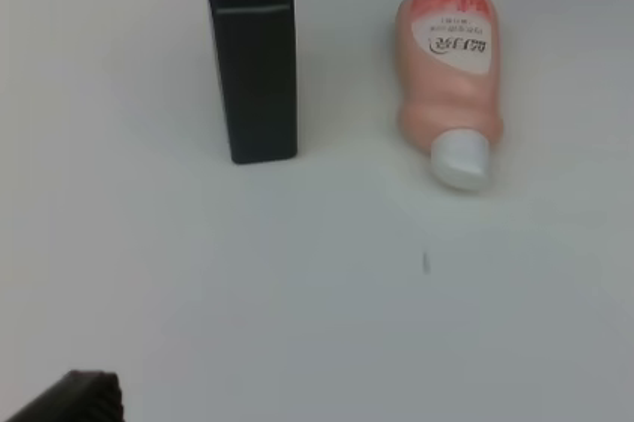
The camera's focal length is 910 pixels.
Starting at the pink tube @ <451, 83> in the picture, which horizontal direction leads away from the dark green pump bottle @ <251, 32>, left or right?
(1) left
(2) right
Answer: (2) right
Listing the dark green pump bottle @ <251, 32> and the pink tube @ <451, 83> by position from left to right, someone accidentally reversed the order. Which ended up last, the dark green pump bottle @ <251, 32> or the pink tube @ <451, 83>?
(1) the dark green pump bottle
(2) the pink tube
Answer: (1) the dark green pump bottle
